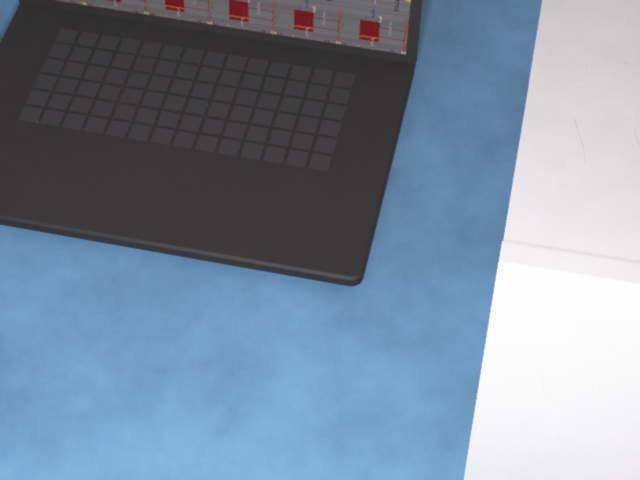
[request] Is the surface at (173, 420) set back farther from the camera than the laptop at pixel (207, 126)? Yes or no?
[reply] no
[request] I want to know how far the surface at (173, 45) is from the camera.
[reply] The surface at (173, 45) sits about 1265 mm away.
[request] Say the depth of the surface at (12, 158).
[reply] It's 1184 mm away.
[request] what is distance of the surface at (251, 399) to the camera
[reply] It's about 1058 mm away.
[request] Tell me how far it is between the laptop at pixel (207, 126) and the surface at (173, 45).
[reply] My estimate is 102 mm.
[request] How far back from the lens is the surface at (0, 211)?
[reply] Estimated at 1150 mm.
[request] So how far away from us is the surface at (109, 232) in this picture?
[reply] The depth is 1137 mm.
